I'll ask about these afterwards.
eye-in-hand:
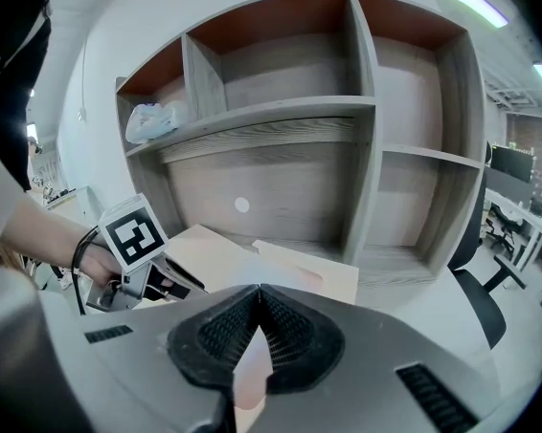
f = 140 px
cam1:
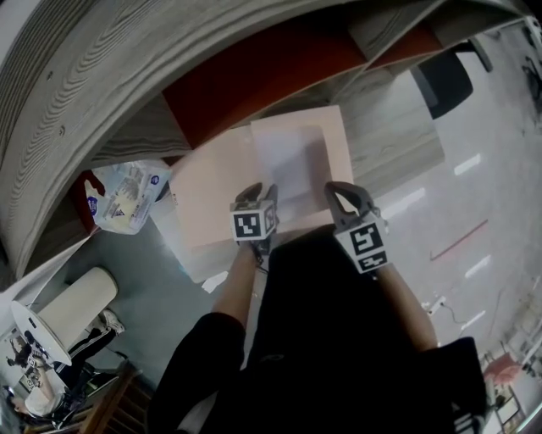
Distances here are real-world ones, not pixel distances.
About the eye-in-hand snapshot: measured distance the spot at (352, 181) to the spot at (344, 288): 23 cm.
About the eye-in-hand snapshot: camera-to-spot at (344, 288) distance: 22 cm.
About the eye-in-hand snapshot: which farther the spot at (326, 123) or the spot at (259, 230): The spot at (259, 230).
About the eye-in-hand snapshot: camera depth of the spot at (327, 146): 30 cm.
